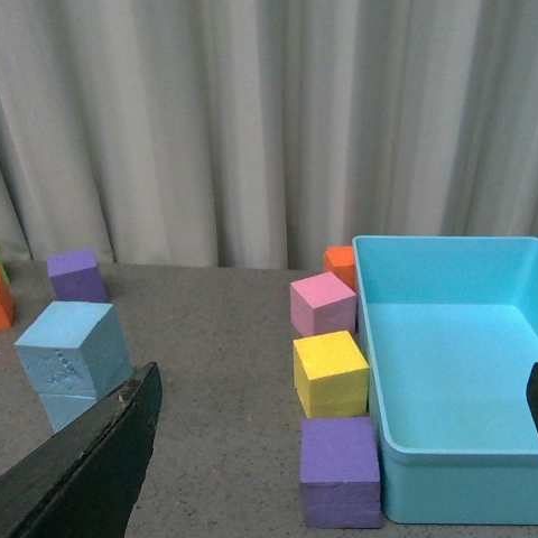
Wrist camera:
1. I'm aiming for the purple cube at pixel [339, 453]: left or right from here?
right
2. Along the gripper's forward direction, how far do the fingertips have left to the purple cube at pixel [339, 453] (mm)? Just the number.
146
